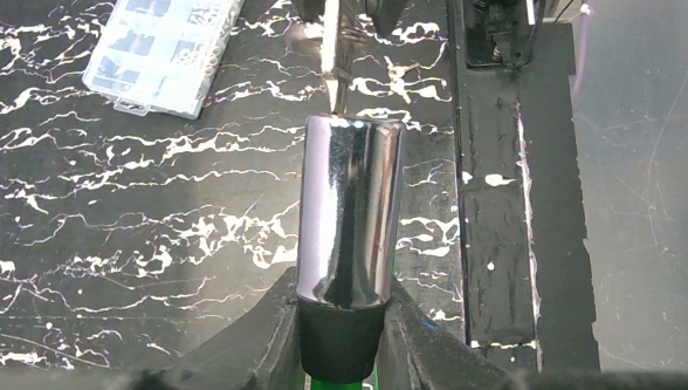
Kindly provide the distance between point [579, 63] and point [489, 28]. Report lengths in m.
Roughly 0.104 m.
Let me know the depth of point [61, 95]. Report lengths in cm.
Roughly 63.2 cm.
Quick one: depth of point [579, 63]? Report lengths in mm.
Roughly 549 mm.
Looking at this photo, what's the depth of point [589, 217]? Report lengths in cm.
Roughly 49.8 cm.
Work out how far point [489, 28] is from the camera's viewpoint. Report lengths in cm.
Roughly 56.7 cm.
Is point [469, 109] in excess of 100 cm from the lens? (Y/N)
N.
